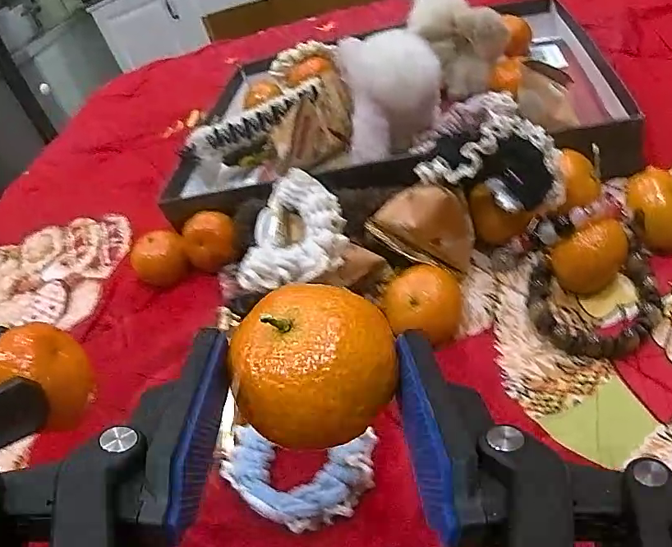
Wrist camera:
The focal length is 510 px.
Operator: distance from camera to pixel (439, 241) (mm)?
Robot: about 246 mm
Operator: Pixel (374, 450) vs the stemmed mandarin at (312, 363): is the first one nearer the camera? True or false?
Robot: false
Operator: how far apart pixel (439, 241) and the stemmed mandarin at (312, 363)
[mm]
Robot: about 155 mm
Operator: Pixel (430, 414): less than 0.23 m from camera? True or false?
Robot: true
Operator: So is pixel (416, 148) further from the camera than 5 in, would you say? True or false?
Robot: true
